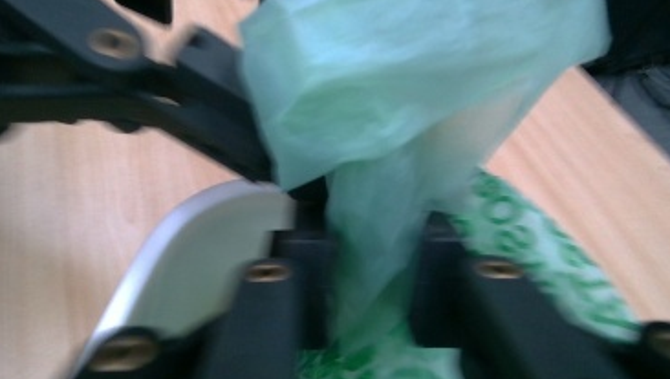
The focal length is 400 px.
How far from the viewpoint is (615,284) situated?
12.00 inches

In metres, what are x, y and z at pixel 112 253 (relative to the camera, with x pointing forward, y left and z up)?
(0.255, 0.145, -0.042)

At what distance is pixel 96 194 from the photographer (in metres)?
0.275

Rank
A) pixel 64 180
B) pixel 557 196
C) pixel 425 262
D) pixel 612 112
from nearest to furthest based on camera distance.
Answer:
pixel 425 262, pixel 64 180, pixel 557 196, pixel 612 112

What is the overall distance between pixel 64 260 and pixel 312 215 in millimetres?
235

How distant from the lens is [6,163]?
276mm

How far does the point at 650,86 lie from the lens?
1553 mm

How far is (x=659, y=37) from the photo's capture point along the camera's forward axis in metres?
1.385

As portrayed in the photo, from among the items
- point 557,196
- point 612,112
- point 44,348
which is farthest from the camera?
point 612,112

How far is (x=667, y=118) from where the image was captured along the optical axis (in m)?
1.469

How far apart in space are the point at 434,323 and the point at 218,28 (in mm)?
380

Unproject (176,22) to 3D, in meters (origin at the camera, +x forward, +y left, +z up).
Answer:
(0.379, 0.154, 0.162)

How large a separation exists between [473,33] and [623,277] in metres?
0.322

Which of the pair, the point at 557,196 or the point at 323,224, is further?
the point at 557,196

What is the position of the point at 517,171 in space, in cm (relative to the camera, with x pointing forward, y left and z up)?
(34.9, -15.8, 1.6)

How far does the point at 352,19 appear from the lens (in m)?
0.072

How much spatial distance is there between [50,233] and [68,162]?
0.058 m

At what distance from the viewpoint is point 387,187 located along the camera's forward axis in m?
0.082

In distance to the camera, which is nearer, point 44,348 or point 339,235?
point 339,235

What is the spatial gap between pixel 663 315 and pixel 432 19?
34.0cm

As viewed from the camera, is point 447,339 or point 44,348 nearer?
point 447,339

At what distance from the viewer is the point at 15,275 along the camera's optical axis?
9.40 inches

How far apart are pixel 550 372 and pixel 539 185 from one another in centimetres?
33.2
